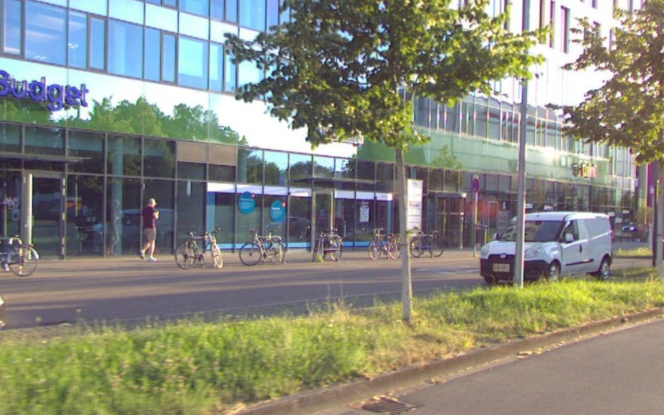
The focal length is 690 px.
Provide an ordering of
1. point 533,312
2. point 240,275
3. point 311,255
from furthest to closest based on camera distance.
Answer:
1. point 311,255
2. point 240,275
3. point 533,312

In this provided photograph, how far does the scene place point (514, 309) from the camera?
35.3ft

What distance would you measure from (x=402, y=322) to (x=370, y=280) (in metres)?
8.86

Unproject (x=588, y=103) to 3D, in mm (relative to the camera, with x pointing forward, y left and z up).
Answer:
(19209, -6539, 2585)

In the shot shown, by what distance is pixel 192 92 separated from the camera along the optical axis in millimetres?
22870

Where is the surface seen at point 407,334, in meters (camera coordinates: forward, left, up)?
(8.03, -0.83, -1.40)

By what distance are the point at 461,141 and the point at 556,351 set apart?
27643mm

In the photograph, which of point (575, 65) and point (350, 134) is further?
point (575, 65)

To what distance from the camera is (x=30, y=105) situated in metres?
18.5

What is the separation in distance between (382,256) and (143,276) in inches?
450

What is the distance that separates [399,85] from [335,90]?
1.04m

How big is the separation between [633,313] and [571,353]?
3716 mm

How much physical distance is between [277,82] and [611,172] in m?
44.8

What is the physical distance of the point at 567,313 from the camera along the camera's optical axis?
10736 mm

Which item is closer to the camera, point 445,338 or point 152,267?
point 445,338

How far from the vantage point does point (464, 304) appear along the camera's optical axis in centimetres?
1104

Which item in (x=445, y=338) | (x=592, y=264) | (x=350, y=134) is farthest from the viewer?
(x=592, y=264)

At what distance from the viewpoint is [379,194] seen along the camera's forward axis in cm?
3064

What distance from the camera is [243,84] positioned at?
9.65 meters

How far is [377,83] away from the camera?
10.6m

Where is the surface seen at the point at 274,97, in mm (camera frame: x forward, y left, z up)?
(8276, 713, 1278)

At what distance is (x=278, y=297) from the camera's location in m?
13.3

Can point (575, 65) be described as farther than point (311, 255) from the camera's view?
No
